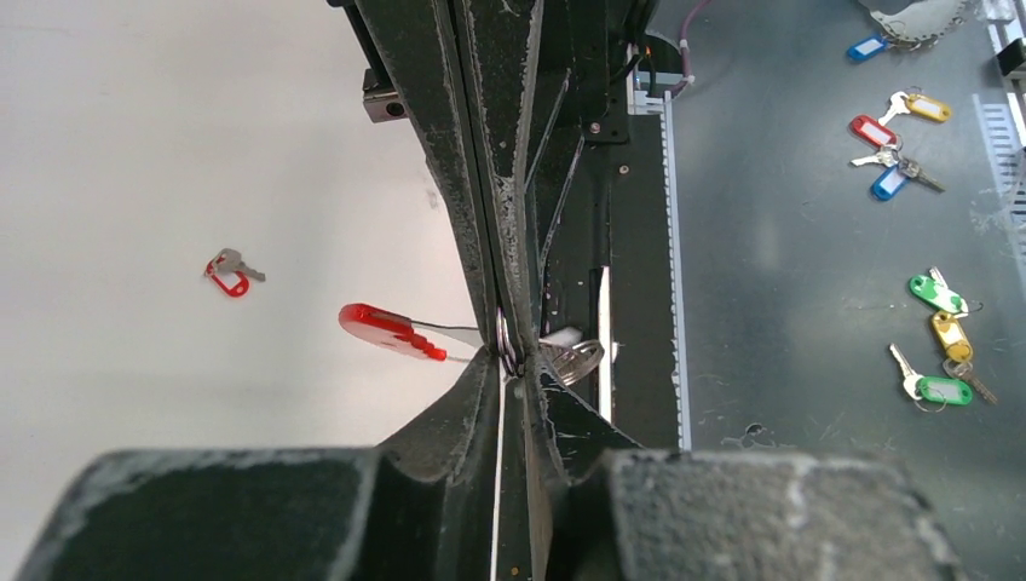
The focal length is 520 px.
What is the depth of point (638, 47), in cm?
56.6
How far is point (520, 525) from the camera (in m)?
0.438
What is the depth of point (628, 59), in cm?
56.3
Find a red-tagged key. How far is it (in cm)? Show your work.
Location: (866, 127)
Edge pixels: (854, 119), (892, 143)
Span in the image = √((892 - 854)² + (143 - 119)²) = 45 px
Actual span ≈ 4.5 cm
Distance from the camera = focal length · actual span / span in the image = 520 · 4.5 / 45 = 52.0 cm
